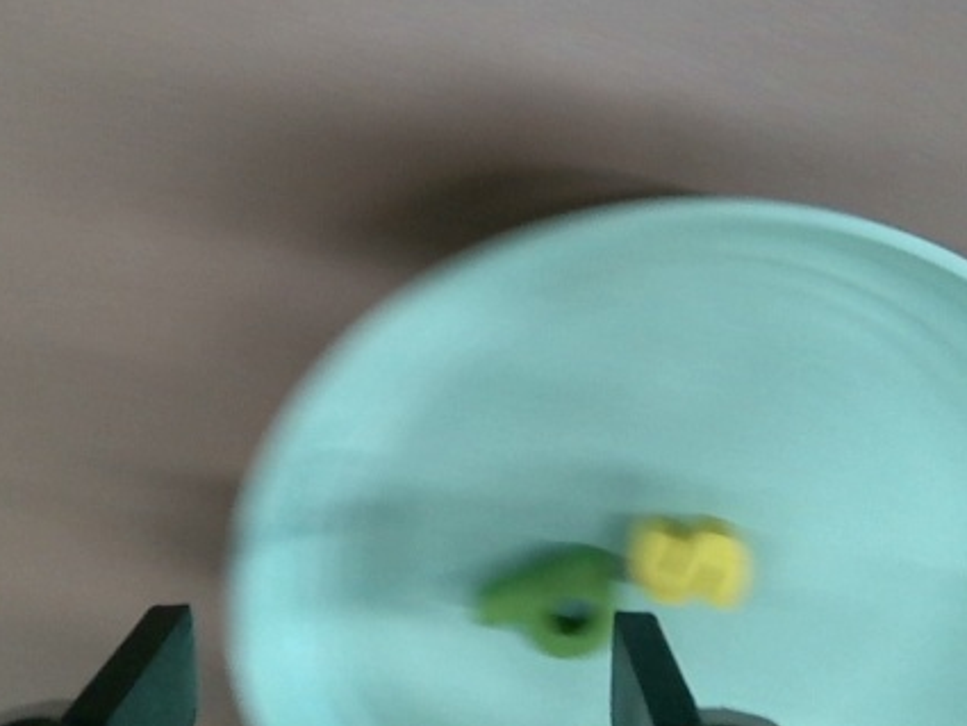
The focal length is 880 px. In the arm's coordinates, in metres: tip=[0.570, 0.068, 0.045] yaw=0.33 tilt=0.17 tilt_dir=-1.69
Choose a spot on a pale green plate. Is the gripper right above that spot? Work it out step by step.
Pale green plate: pixel (945, 488)
Going straight down, the gripper lands at: (433, 531)
Offset right in the image ≈ 0.114 m
Offset up in the image ≈ 0.013 m
Image right, in the arm's axes = (cos(yaw), sin(yaw)) = (cos(0.33), sin(0.33)) = (0.946, 0.324)
Image up, in the arm's axes = (-sin(yaw), cos(yaw)) = (-0.324, 0.946)
Move = offset right * image right + offset up * image up = 0.114 * (0.946, 0.324) + 0.013 * (-0.324, 0.946) = (0.104, 0.049) m
Target = tip + move = (0.570, 0.068) + (0.104, 0.049) = (0.674, 0.117) m
Length of the move = sqrt(0.104^2 + 0.049^2) = 0.115 m
Lined up (within 0.02 m)? 0.115 >= 0.02, so no
